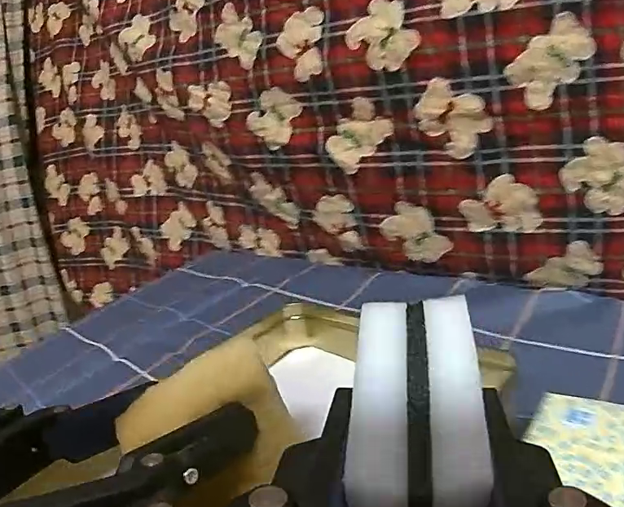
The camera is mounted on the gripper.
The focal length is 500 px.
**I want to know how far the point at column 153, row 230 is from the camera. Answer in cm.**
Roughly 82.1 centimetres.

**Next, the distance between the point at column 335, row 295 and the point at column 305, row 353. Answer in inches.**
Roughly 5.0 inches.

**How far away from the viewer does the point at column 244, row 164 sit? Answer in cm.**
Roughly 61.2 centimetres.

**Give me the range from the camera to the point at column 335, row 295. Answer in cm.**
Roughly 52.0 centimetres.

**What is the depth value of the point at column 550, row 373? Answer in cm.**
Roughly 33.6 centimetres.

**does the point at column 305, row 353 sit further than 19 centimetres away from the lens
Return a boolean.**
True

